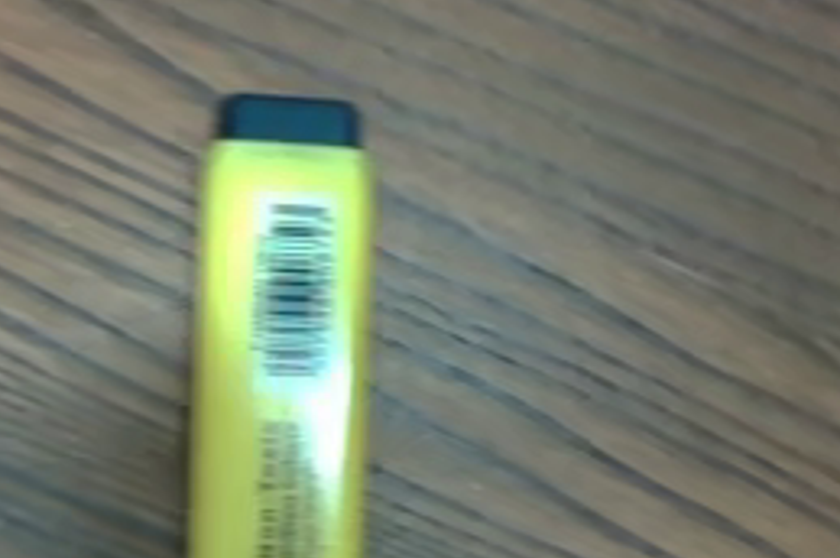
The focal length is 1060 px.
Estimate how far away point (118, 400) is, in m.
0.164
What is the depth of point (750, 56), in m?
0.185
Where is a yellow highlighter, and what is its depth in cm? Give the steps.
Pixel: (277, 452)
Endpoints: (193, 491), (362, 497)
Span in the image = √((362 − 193)² + (497 − 491)²) = 169 px
Real span ≈ 2.4 cm
Depth = focal length × real span ÷ span in the image = 1060 × 2.4 ÷ 169 = 15.1 cm
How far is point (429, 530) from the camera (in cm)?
17.1
